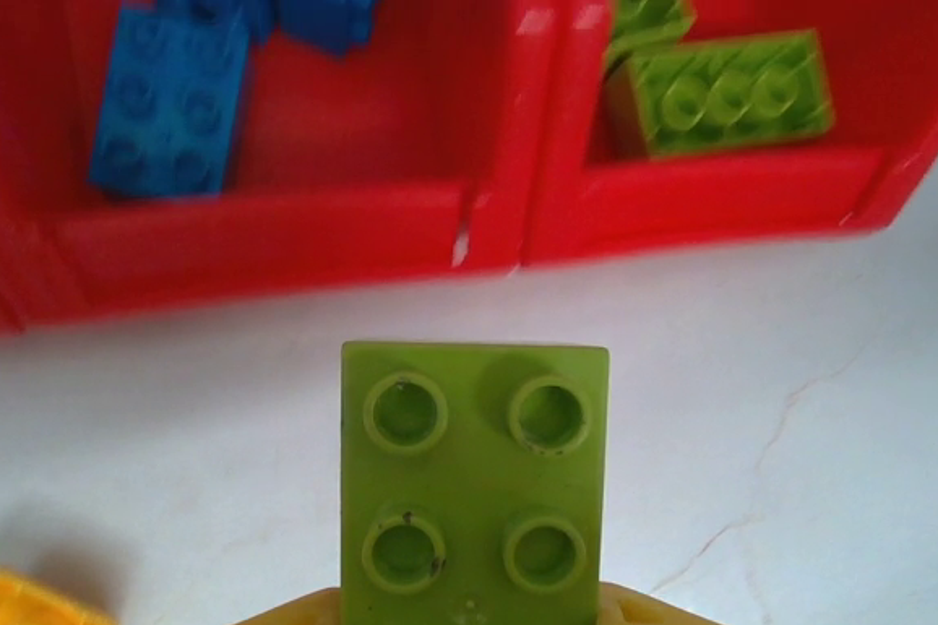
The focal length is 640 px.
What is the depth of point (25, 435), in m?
0.173
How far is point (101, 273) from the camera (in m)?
0.141
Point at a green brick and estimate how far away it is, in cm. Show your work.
Location: (473, 443)
Edge pixels: (341, 558), (598, 562)
Size in pixels = sqrt((598 - 341)^2 + (562 - 558)^2) = 257 px
Actual size: about 3.0 cm
Depth = focal length * actual size / size in pixels = 640 * 3.0 / 257 = 7.5 cm
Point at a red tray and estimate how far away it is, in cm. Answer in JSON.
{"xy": [901, 54], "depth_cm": 17.1}
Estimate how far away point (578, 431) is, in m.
0.073
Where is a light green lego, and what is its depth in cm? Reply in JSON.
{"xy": [645, 21], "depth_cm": 18.7}
